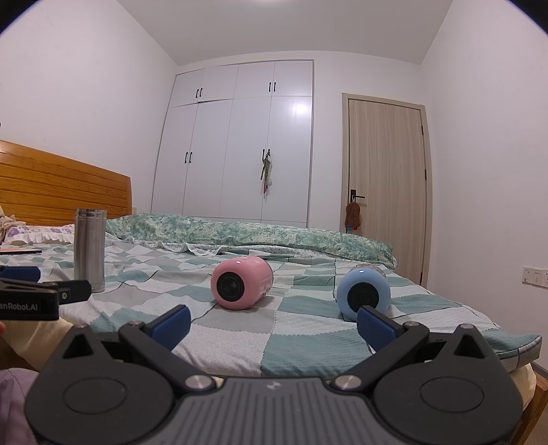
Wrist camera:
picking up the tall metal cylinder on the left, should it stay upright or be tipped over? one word Upright
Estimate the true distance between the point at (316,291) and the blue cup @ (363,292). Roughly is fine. It's about 21 cm.
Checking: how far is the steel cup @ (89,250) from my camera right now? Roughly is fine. I'd estimate 36 cm.
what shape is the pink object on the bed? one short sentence It's a rounded cylinder.
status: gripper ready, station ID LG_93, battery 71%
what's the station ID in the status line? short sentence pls The station ID is LG_93.
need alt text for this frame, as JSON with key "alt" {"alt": "Low view across a bed with a striped cover, with a white wardrobe and a wooden door behind"}
